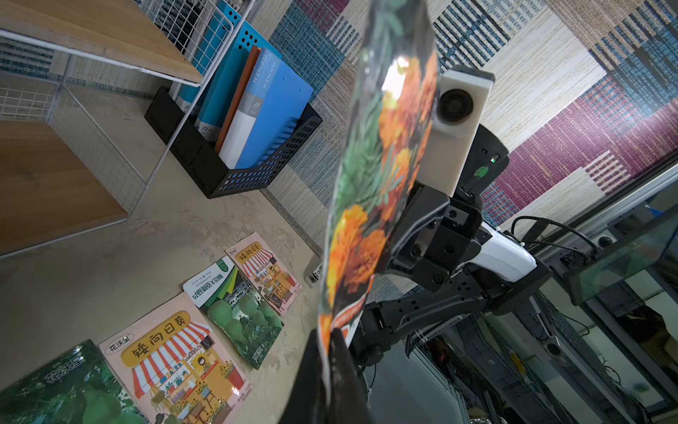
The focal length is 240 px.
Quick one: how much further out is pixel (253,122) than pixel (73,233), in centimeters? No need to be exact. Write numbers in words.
Twenty-three centimetres.
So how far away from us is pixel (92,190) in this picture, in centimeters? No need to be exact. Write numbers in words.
Thirty-six centimetres.
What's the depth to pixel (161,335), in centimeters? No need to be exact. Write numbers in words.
Thirty-one centimetres.
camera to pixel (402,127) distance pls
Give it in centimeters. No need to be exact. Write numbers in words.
Seven centimetres.
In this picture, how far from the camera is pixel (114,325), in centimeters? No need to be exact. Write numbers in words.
Twenty-nine centimetres.
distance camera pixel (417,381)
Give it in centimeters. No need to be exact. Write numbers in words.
Sixty-five centimetres.
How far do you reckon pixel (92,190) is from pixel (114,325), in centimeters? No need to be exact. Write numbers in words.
Twenty centimetres.
